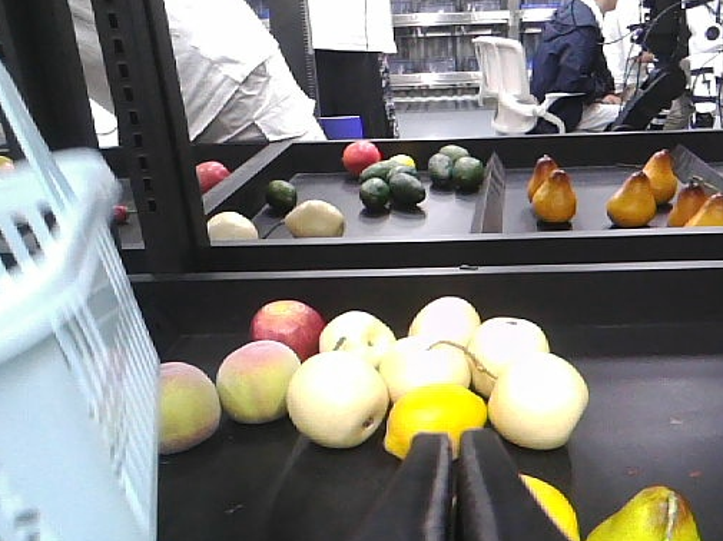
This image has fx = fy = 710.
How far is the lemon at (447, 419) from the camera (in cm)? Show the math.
True span ≈ 8.2 cm
Opposite edges: (387, 423), (486, 417)
Apparent span = √((486 − 387)² + (423 − 417)²) = 99 px
Depth = focal length × true span ÷ apparent span = 710 × 8.2 ÷ 99 = 58.8 cm
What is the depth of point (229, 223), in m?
1.015
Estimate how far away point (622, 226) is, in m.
1.175
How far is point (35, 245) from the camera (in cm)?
47.1
